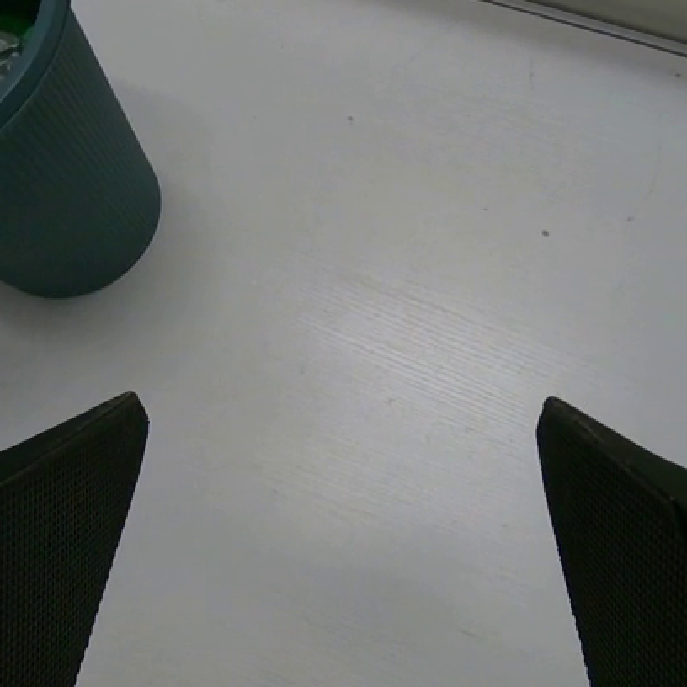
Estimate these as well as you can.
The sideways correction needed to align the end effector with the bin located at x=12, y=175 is 20.6 cm to the left.
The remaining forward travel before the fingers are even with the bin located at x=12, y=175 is 23.7 cm.
